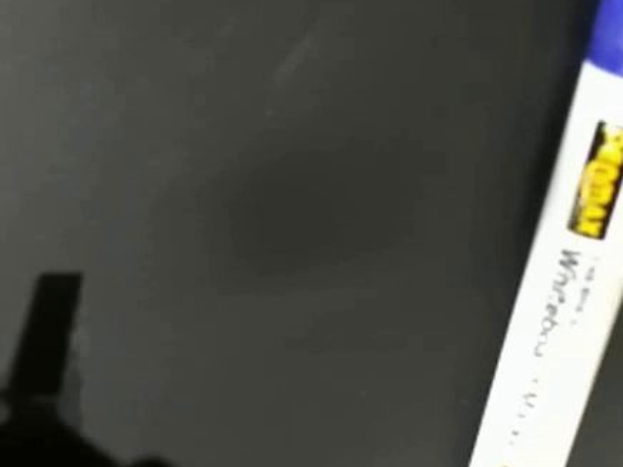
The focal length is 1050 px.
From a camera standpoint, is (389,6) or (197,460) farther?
(197,460)

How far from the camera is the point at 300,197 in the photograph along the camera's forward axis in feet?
0.584

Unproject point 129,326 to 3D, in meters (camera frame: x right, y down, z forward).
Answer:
(-0.033, 0.017, 0.188)

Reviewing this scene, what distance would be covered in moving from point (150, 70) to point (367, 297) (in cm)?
5.7

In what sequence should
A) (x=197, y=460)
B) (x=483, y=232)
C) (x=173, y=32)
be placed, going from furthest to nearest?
(x=197, y=460) > (x=483, y=232) > (x=173, y=32)

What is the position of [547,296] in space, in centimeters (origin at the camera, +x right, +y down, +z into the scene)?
(3.8, 1.0, 17.8)

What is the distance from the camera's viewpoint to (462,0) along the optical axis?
0.536ft

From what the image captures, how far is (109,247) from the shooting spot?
0.179 m

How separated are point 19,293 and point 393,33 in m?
0.079

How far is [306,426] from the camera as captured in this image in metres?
0.203

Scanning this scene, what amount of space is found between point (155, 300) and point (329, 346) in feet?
0.109

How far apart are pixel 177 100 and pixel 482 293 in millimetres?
65

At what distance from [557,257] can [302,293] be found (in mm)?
43

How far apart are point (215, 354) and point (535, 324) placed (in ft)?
0.184

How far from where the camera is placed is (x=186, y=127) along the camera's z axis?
0.555 ft

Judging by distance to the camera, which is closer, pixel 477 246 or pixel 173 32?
pixel 173 32

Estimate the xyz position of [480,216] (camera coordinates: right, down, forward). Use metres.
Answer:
(0.028, -0.003, 0.183)

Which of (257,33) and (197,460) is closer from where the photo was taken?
(257,33)

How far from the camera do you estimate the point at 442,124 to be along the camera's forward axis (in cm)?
17.4

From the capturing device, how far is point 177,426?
0.656 feet

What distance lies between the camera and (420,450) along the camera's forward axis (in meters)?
0.208

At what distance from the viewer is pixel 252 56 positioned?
0.539ft

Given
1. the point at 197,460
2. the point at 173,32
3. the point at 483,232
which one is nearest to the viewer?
the point at 173,32
